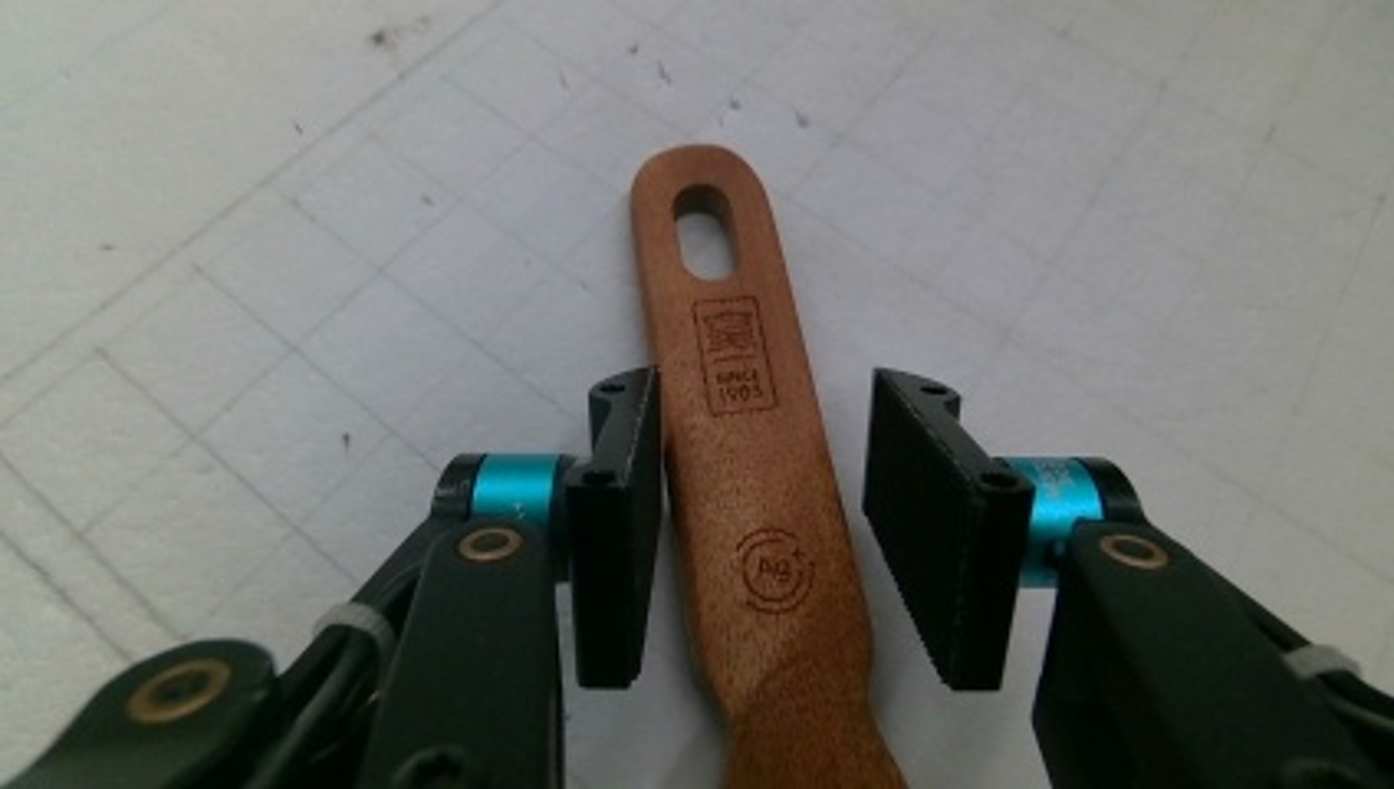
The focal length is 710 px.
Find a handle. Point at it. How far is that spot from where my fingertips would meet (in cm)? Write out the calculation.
Where the fingertips would meet: at (762, 434), depth ≈ 11.2 cm
Handle: at (777, 603), depth ≈ 8.5 cm
Ahead = object depth - fingertip depth = 8.5 - 11.2 = -2.7 cm
Right of the fingertips ≈ -0.1 cm
Down from the fingertips ≈ 1.9 cm
Total distance = √(ahead² + right² + down²) = √((-2.7)² + (-0.1)² + 1.9²) = 3.3 cm
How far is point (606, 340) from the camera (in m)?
0.12
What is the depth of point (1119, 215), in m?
0.14
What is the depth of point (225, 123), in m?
0.14
